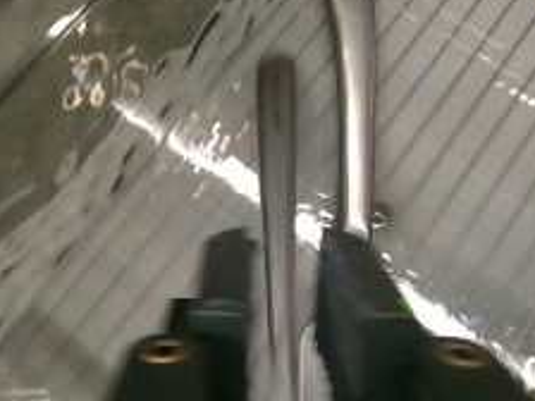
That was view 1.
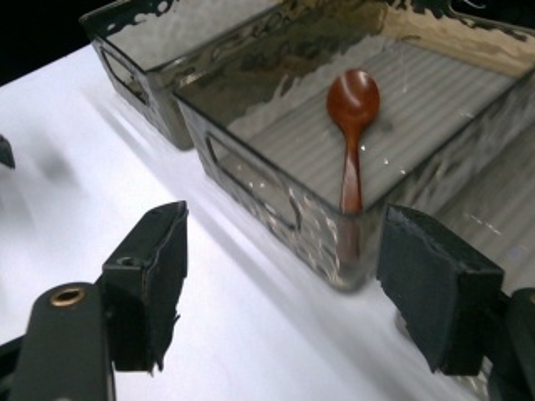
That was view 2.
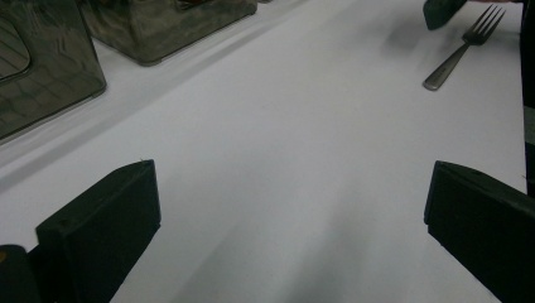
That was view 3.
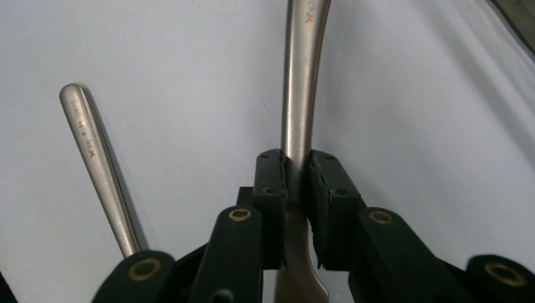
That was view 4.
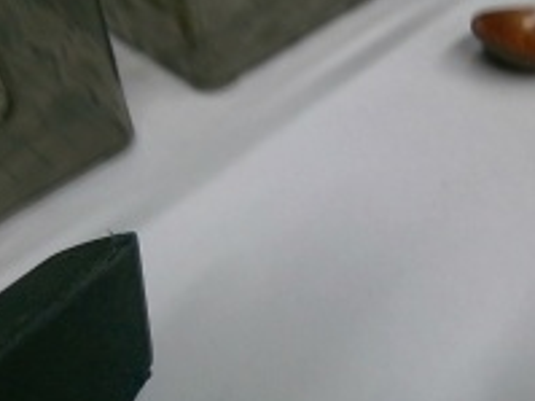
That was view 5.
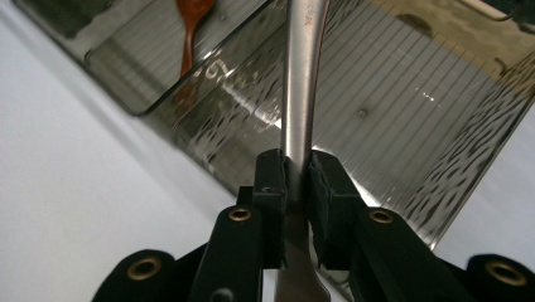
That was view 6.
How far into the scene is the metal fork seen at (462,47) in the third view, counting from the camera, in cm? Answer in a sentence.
The z-distance from the camera to the metal fork seen at (462,47) in the third view is 29.5cm.
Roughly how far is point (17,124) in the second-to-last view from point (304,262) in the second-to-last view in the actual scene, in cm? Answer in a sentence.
The vector from point (17,124) in the second-to-last view to point (304,262) in the second-to-last view has a length of 9.0cm.
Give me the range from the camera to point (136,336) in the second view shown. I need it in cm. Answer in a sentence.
The estimated depth of point (136,336) in the second view shown from the camera is 6.7cm.
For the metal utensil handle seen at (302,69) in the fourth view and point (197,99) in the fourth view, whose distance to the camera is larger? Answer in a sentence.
As for the metal utensil handle seen at (302,69) in the fourth view and point (197,99) in the fourth view, the farther away is point (197,99) in the fourth view.
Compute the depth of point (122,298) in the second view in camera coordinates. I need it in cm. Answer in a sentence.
The distance between the lens and point (122,298) in the second view is 6.5cm.
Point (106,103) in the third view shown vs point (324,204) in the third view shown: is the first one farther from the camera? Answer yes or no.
yes
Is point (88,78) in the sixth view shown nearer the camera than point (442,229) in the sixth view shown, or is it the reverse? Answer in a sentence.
The nearer to the camera, of point (88,78) in the sixth view shown and point (442,229) in the sixth view shown, is point (442,229) in the sixth view shown.
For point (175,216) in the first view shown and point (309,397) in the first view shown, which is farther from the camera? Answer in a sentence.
Of the pair point (175,216) in the first view shown and point (309,397) in the first view shown, the one farther out is point (175,216) in the first view shown.
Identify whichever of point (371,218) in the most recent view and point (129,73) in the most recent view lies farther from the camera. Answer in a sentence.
Comparing how far point (371,218) in the most recent view and point (129,73) in the most recent view are from the camera, the farther is point (129,73) in the most recent view.
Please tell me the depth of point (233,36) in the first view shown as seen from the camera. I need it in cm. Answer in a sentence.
The depth at point (233,36) in the first view shown is 18.8cm.
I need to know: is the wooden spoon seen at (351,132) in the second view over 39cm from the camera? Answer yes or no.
no
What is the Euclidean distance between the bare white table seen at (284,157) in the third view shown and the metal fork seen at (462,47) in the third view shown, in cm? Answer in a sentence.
The actual distance between the bare white table seen at (284,157) in the third view shown and the metal fork seen at (462,47) in the third view shown is close to 26.5cm.
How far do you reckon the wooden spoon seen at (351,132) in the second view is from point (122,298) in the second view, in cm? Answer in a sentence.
Going straight from the wooden spoon seen at (351,132) in the second view to point (122,298) in the second view covers 23.6cm.
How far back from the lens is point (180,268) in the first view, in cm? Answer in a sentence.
The estimated depth of point (180,268) in the first view from the camera is 16.4cm.
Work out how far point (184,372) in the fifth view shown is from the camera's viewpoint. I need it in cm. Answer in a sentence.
Looking through the camera, point (184,372) in the fifth view shown is about 15.7cm away.
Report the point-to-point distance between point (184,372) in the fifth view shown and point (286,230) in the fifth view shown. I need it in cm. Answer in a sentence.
The estimated distance from point (286,230) in the fifth view shown to point (184,372) in the fifth view shown is 5.3cm.
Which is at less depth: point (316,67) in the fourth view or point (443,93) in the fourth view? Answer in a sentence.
Comparing point (316,67) in the fourth view with point (443,93) in the fourth view, the nearer to the camera is point (316,67) in the fourth view.
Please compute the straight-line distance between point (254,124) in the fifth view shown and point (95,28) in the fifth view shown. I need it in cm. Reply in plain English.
Straight-line distance, point (254,124) in the fifth view shown to point (95,28) in the fifth view shown: 6.2cm.
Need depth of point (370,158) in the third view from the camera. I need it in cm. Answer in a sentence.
The camera's distance to point (370,158) in the third view comes out to 17.6cm.
